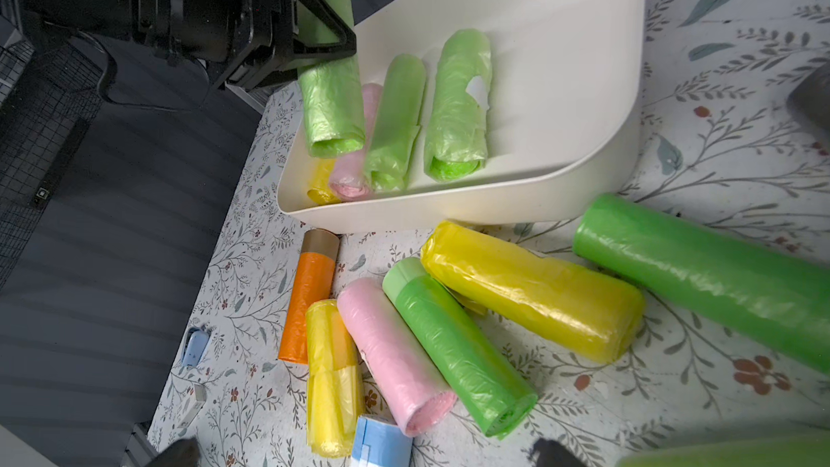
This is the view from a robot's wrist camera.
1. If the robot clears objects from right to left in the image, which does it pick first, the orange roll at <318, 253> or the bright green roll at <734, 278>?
The bright green roll
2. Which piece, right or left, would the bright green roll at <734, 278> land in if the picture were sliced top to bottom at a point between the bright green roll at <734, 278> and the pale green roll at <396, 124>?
Right
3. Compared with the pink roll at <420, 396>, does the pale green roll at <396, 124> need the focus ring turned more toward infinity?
Yes
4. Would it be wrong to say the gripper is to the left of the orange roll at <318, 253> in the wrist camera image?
Yes
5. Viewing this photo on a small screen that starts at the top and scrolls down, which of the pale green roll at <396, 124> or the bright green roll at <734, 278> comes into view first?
The pale green roll
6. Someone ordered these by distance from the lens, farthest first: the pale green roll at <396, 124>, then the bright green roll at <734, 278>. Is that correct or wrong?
Correct
